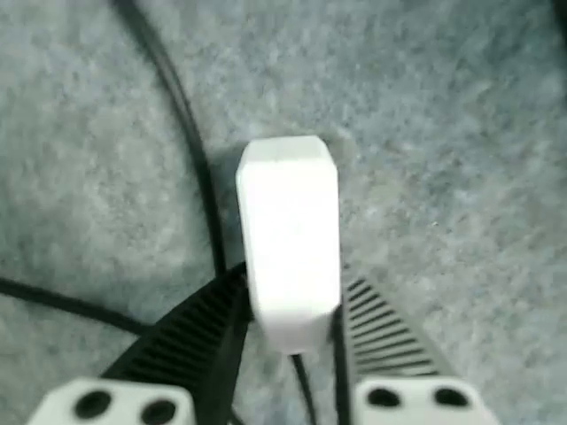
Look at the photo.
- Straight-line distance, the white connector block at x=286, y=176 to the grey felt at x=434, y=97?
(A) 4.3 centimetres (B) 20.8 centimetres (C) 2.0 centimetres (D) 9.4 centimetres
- A
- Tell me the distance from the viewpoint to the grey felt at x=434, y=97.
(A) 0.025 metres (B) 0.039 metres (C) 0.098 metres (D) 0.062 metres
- C
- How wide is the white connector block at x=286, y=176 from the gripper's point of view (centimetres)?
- 2.3 centimetres.
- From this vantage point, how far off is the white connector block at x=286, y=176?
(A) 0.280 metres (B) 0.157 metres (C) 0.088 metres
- C
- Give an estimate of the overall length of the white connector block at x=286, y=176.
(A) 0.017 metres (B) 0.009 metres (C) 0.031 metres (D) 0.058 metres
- D
